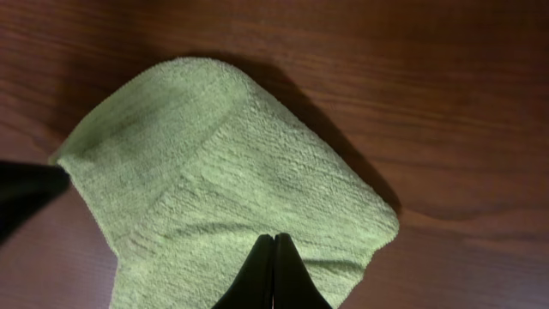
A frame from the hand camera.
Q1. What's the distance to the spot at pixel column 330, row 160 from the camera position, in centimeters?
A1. 19 cm

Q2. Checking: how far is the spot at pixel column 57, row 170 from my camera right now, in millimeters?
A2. 193 mm

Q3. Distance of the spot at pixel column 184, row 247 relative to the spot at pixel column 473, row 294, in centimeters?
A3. 22 cm

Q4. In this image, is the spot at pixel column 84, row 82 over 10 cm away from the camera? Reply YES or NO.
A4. YES

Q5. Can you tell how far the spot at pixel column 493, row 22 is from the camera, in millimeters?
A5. 185 mm

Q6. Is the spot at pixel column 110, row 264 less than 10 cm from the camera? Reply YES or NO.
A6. NO

